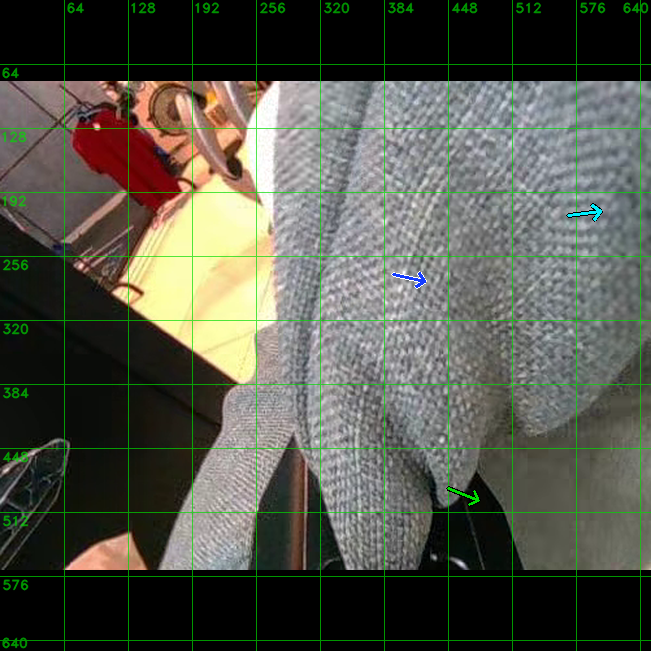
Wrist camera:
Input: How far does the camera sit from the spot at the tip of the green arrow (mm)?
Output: 74 mm or so.
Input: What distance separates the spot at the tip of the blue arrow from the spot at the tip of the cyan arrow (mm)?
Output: Approximately 19 mm.
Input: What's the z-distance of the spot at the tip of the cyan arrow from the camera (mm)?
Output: I'd say 54 mm.
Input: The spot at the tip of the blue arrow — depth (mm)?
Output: I'd estimate 56 mm.
